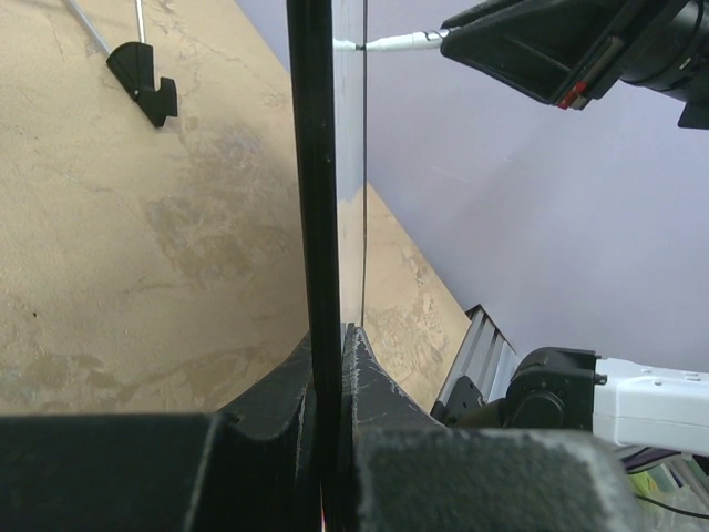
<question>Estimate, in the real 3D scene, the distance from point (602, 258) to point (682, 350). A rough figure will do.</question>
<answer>They're about 7 inches apart.</answer>
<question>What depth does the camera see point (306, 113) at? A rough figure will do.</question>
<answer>Close to 3 inches.</answer>
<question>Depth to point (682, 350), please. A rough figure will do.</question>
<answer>The depth is 23 inches.</answer>
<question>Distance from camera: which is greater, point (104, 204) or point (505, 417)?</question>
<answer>Point (505, 417) is further away.</answer>
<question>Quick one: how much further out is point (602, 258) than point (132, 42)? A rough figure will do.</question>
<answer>Point (602, 258) is farther by 9 inches.</answer>
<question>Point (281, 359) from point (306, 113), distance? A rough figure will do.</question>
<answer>It comes to 11 inches.</answer>
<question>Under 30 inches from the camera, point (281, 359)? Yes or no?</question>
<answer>yes</answer>
